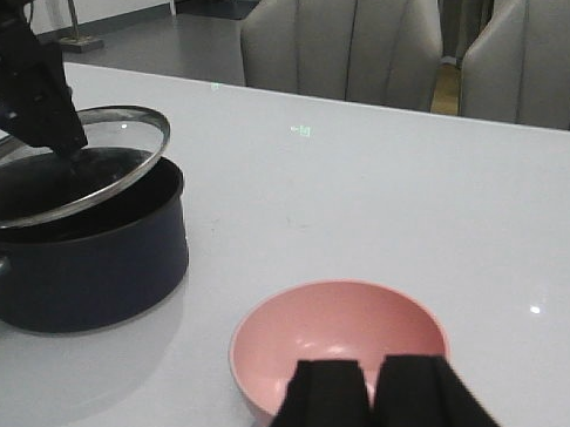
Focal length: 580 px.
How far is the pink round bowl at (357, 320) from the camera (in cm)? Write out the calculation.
Physical size ≈ 13.5 cm
Opposite edges: (231, 367), (434, 317)
Size in the image = √((434 − 231)² + (367 − 317)²) = 209 px
Distance from the camera = focal length × physical size ÷ size in the image = 580 × 13.5 ÷ 209 = 37.5 cm
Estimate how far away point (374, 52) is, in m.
1.362
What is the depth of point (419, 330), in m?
0.396
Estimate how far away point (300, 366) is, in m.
0.113
